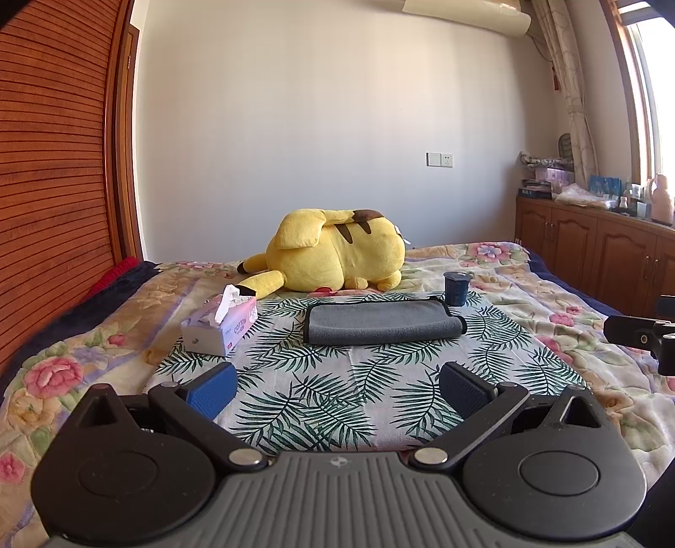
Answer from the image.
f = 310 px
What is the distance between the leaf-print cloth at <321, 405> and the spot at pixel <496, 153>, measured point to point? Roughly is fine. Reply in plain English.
Roughly 77 inches in a straight line.
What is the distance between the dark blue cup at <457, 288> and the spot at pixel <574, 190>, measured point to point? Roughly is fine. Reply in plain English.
53 inches or so.
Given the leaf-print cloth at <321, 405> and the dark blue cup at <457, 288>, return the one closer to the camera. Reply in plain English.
The leaf-print cloth is closer to the camera.
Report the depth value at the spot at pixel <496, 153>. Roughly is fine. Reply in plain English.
66 inches or so.
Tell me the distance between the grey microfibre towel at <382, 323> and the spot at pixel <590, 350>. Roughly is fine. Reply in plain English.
approx 17 inches
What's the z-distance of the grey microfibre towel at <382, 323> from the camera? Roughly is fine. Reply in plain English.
Around 22 inches.
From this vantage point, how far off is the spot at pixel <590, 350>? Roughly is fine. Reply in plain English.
It's about 19 inches away.
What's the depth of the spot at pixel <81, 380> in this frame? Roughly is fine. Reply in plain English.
14 inches.
